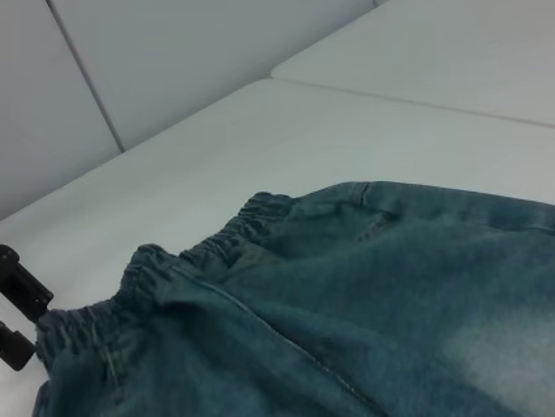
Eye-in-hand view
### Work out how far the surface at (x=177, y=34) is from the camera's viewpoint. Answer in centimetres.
92.2 cm

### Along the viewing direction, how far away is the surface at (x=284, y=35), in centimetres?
99.8 cm

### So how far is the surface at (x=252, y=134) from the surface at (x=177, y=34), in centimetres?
19.1 cm

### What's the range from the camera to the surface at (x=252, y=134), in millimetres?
816 mm

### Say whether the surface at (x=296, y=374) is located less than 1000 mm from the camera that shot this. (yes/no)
yes

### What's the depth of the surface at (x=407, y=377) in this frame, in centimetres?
38.6 cm

